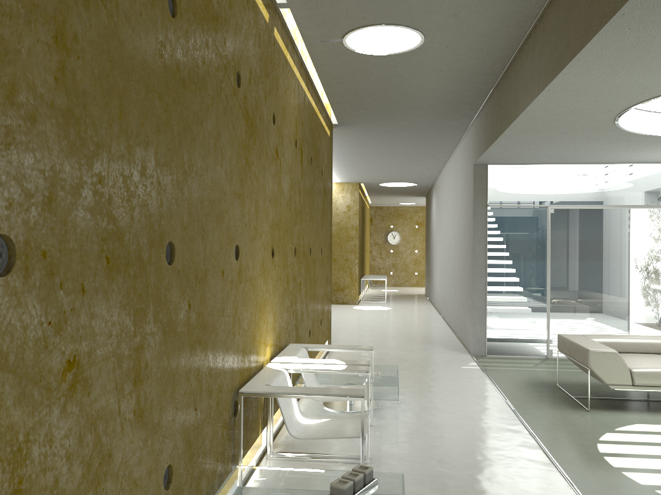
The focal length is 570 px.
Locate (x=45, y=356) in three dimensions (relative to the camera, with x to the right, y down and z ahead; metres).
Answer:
(-0.73, 0.28, 1.47)

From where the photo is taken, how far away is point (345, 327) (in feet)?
35.9

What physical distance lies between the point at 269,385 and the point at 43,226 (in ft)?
6.97

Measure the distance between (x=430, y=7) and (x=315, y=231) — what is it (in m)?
3.05

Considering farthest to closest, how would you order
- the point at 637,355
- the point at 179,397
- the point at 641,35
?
the point at 637,355, the point at 641,35, the point at 179,397

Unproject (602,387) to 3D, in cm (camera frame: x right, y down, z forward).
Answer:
(295, 152, 620)

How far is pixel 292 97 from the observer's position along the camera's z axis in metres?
5.05

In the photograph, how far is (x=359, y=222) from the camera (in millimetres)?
15947

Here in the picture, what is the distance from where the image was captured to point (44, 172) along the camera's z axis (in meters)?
1.46

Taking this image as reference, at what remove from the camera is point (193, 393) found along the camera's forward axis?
2.59m

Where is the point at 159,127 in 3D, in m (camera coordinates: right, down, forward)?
(-0.65, -0.46, 2.18)

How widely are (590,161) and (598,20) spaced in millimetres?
4971

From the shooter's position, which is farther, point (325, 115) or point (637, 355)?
point (325, 115)

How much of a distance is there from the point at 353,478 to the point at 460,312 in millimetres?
7051

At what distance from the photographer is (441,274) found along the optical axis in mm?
13187

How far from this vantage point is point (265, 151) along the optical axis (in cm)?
401

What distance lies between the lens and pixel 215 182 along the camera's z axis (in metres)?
2.88

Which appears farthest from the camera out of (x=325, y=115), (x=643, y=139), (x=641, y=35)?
(x=325, y=115)

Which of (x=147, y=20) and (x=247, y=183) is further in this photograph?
(x=247, y=183)

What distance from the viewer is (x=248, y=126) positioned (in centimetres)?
352

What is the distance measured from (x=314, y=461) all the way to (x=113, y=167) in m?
2.82

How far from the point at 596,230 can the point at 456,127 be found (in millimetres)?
2441

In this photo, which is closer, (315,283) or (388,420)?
(388,420)
